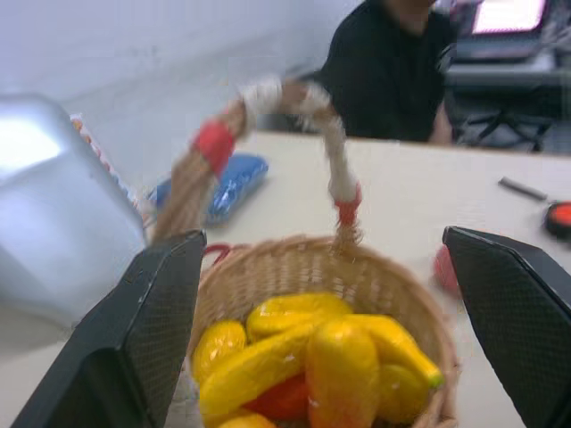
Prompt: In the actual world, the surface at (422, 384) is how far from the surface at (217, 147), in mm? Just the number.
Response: 189

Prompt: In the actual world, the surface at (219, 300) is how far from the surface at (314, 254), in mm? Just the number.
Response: 95

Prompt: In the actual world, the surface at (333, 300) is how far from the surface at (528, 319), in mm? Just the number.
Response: 262

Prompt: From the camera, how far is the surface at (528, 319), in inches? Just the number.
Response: 2.7

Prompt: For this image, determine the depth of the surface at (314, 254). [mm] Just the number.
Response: 328

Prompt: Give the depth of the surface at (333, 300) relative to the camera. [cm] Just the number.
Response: 32.3

